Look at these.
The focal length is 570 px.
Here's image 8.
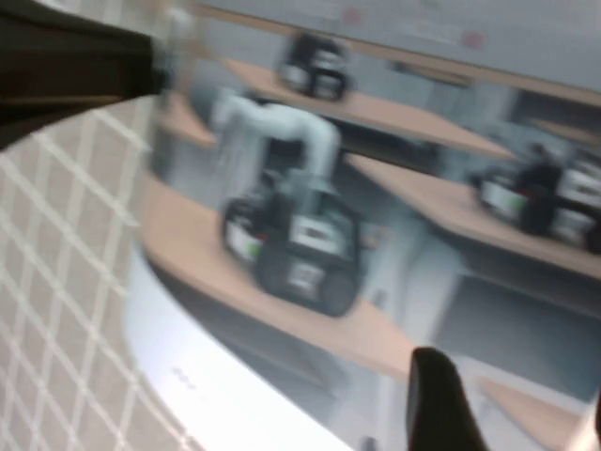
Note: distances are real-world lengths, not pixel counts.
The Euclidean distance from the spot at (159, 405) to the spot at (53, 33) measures 0.179 m.
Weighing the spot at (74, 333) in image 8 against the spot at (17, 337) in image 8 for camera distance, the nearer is the spot at (74, 333) in image 8.
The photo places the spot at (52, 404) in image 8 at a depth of 0.382 m.
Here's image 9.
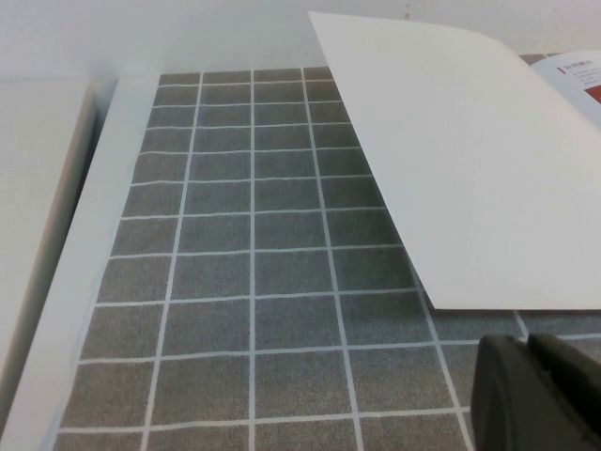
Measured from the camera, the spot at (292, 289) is 0.351 m away.
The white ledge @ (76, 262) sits 0.380 m from the camera.
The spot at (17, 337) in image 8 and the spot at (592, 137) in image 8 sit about 0.405 m from each other.
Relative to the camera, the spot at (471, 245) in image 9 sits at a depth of 0.324 m.
